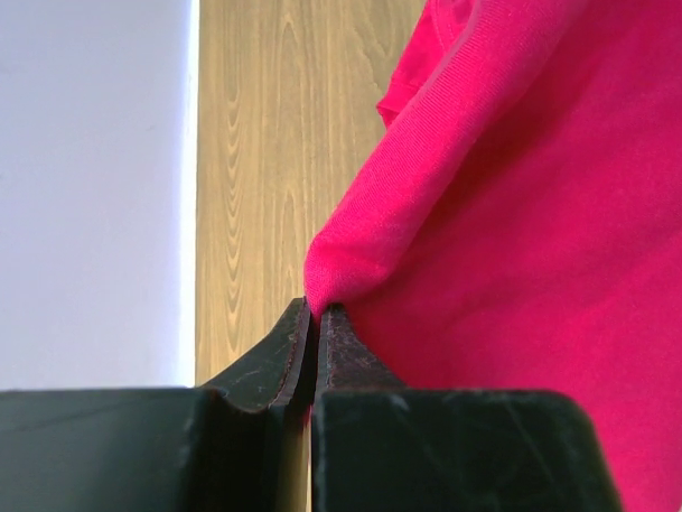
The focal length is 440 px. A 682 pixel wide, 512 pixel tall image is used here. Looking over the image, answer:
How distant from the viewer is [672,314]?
6.46 inches

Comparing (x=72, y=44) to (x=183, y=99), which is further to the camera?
(x=183, y=99)

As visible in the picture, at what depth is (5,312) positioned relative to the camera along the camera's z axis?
1.128 ft

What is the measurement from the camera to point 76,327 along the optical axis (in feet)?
1.26

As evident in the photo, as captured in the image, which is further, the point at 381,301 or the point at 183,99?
the point at 183,99

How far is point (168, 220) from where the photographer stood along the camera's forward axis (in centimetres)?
45.6

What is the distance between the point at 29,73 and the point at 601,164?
0.43 m

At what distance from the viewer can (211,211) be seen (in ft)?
1.44

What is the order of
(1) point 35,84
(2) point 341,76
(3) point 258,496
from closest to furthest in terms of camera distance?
(3) point 258,496, (2) point 341,76, (1) point 35,84

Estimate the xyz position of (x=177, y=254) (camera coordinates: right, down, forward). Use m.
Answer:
(-0.173, -0.001, 0.461)

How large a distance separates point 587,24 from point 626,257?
9.2cm

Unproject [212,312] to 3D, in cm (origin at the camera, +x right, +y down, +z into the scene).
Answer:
(-12.7, 5.5, 43.0)

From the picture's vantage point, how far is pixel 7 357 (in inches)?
13.53

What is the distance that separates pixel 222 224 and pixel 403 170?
33.2cm

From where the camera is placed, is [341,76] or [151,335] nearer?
[341,76]

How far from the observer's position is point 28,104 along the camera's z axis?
362 millimetres

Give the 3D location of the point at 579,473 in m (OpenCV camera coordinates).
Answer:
(0.016, 0.015, 0.030)

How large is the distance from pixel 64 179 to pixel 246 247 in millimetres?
169

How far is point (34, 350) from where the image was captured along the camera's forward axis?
358 millimetres

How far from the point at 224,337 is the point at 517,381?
11.97 inches

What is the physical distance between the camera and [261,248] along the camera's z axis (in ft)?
1.28

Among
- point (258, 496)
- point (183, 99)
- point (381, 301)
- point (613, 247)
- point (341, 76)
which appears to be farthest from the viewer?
point (183, 99)

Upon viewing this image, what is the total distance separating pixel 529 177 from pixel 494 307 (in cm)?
5.4
